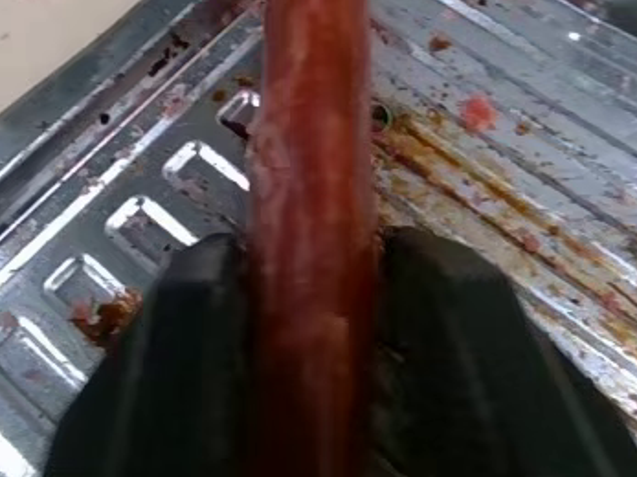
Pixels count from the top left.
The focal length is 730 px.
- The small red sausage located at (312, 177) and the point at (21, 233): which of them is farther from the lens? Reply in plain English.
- The point at (21, 233) is further away.
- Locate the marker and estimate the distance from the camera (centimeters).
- This photo doesn't show any marker.
